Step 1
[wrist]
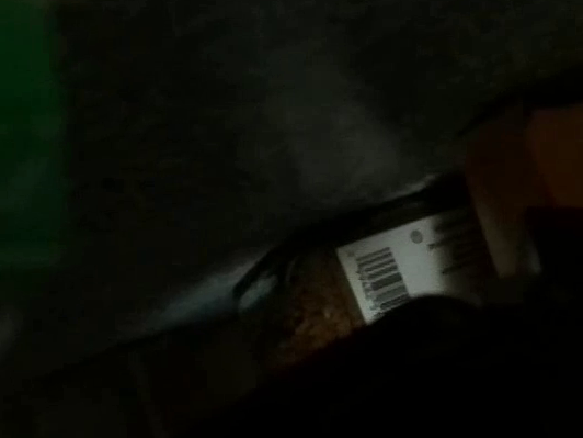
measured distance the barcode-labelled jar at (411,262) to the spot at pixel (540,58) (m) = 0.09
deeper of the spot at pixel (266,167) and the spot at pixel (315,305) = spot at pixel (315,305)
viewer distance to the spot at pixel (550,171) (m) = 0.16
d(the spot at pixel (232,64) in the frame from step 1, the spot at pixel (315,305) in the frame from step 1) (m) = 0.13
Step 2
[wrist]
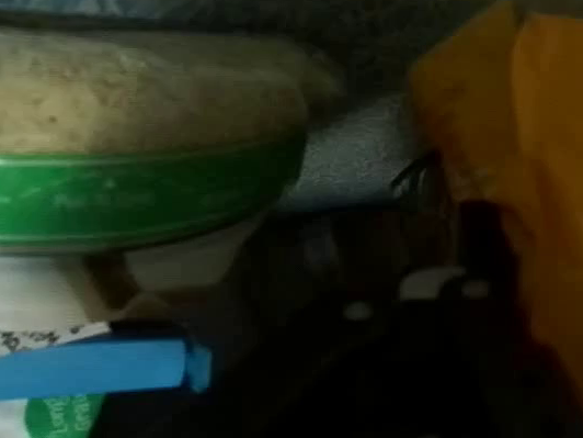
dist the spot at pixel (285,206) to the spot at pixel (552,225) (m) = 0.26
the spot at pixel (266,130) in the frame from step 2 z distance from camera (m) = 0.18
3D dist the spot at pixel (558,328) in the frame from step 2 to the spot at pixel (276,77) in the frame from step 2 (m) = 0.08
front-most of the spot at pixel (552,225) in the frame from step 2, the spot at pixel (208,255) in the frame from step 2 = spot at pixel (552,225) in the frame from step 2
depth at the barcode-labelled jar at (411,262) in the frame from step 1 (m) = 0.23
